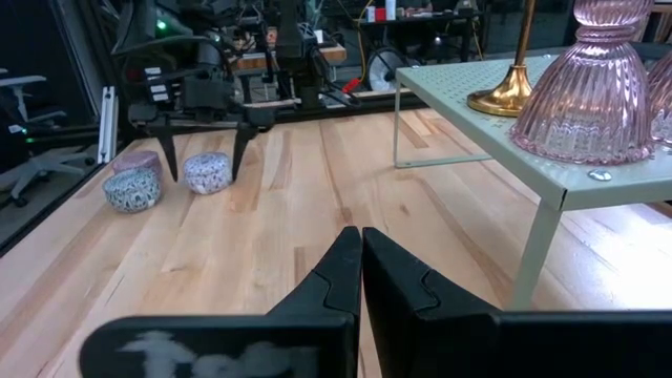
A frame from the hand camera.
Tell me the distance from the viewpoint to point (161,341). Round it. 3 cm
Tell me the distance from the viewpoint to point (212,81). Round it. 42 cm
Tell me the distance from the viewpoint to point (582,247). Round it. 32 cm
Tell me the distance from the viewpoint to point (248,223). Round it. 40 cm
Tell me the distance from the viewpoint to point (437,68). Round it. 41 cm
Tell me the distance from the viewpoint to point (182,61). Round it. 44 cm
